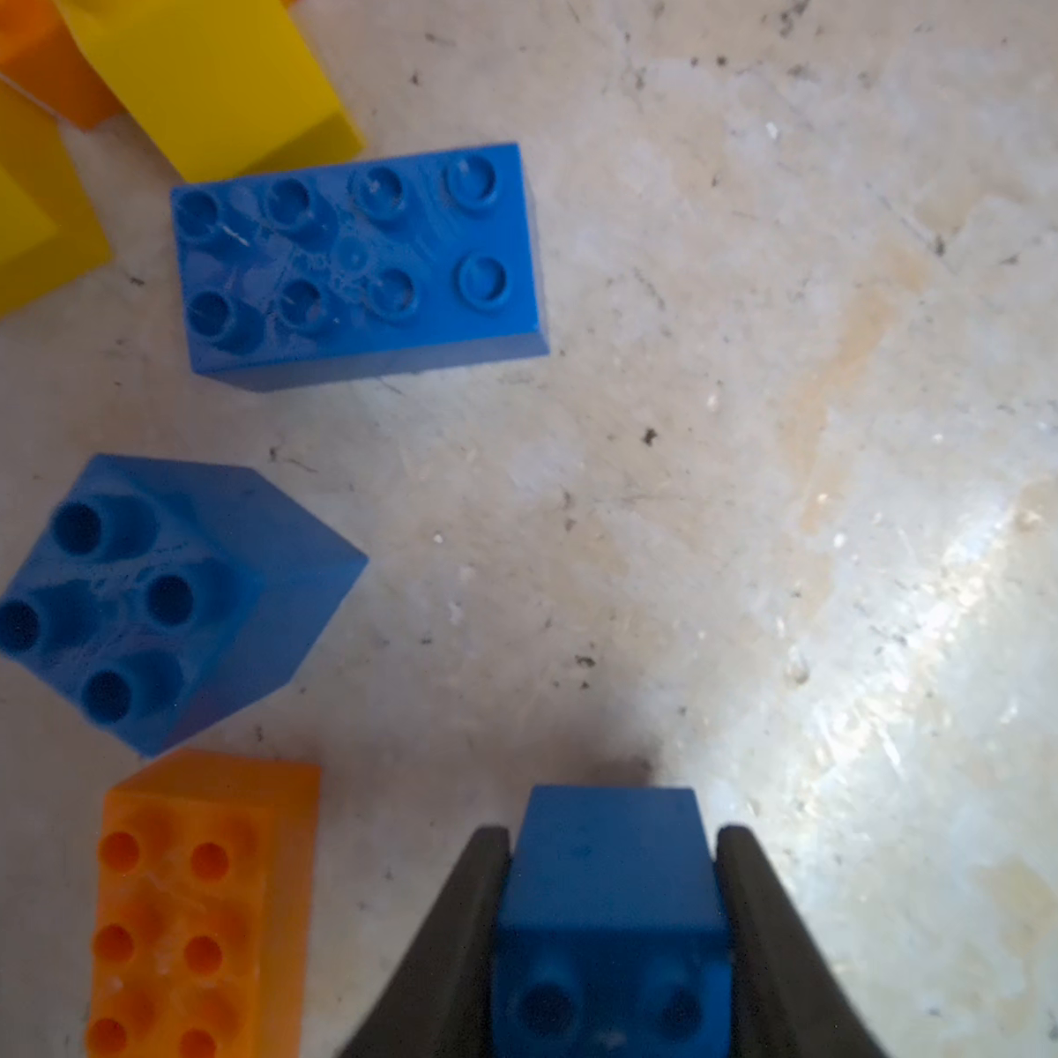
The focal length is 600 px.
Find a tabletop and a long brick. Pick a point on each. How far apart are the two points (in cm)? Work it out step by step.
Tabletop: at (944, 458), depth ≈ 12.6 cm
Long brick: at (358, 267), depth ≈ 10.6 cm
Gap in the image plane ≈ 12.0 cm
Depth gap = 12.6 - 10.6 = 2.0 cm
Total distance = sqrt(gap in the image plane^2 + depth gap^2) = sqrt(12.0^2 + 2.0^2) = 12.2 cm
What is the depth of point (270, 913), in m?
0.113
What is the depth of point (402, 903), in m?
0.129
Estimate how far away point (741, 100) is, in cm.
12.3
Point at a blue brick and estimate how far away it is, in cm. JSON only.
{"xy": [609, 917], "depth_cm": 7.2}
